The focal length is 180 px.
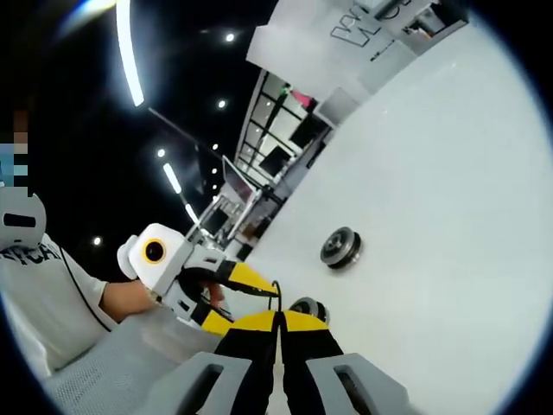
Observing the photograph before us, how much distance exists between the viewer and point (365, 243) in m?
0.158

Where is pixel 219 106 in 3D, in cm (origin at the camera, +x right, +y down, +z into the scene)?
(-117.6, -226.2, 295.3)

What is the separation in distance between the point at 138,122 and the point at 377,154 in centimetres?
277.8

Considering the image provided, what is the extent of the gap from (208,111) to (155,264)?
3.634 meters

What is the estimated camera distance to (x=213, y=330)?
135mm

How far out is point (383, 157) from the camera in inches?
9.07

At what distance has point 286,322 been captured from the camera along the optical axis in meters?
0.083

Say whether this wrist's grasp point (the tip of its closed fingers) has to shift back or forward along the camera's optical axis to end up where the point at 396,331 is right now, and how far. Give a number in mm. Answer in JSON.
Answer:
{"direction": "back", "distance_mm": 51}

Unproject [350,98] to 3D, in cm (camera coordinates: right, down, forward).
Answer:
(69.0, -117.9, 137.2)

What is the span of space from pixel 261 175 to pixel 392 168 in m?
5.044

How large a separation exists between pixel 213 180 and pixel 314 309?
17.398ft

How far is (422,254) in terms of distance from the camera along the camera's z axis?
3.60 inches

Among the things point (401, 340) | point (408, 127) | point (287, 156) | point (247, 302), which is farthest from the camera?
point (287, 156)

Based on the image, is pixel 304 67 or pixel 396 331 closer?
pixel 396 331

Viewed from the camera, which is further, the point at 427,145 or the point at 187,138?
the point at 187,138

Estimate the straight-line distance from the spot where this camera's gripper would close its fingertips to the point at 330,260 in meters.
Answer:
0.060

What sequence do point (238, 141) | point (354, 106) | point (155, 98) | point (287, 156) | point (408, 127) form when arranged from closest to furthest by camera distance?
point (408, 127) → point (354, 106) → point (155, 98) → point (287, 156) → point (238, 141)

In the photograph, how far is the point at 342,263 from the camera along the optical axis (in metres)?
0.152

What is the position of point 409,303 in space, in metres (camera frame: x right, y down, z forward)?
(0.077, 0.049, 0.079)

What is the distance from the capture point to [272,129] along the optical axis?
12.519 feet

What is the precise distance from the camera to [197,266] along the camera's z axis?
0.179 metres

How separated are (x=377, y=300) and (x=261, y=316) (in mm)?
78

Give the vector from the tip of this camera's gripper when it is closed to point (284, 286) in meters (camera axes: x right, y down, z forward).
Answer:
(0.004, 0.028, 0.116)

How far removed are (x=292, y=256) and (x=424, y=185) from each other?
0.735 ft

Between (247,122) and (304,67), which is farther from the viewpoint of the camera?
(247,122)

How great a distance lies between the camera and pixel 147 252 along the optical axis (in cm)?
15.6

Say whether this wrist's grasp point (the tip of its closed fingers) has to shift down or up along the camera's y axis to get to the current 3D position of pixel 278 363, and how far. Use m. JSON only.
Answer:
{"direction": "down", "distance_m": 0.070}
